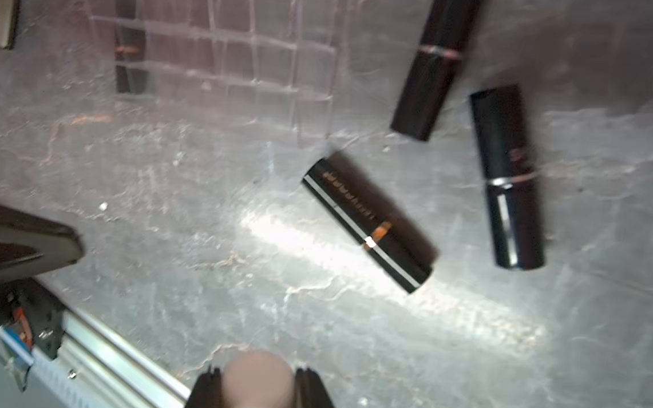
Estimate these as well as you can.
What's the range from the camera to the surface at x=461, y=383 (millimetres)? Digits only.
232
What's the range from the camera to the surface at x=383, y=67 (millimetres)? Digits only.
209
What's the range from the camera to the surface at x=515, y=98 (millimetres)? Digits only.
180
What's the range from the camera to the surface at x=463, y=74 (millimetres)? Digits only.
198
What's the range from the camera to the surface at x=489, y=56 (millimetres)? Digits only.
193
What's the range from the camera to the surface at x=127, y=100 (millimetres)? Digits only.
281
